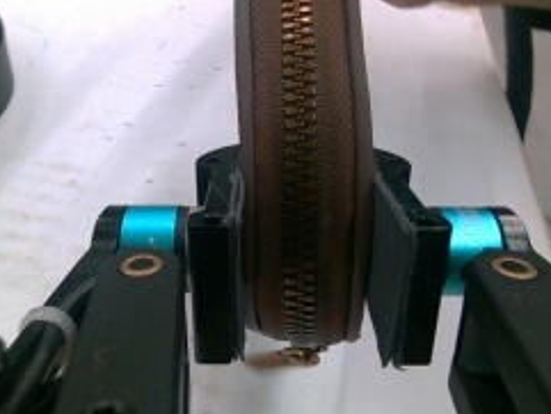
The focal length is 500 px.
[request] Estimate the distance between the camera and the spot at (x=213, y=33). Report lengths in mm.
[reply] approx. 346 millimeters
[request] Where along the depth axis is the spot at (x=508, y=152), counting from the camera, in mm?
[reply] approx. 308 millimeters
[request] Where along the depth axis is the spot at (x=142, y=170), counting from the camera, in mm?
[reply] approx. 240 millimeters
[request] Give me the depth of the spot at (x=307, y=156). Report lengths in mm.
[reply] approx. 90 millimeters
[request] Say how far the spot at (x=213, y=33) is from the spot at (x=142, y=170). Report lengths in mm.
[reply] approx. 151 millimeters
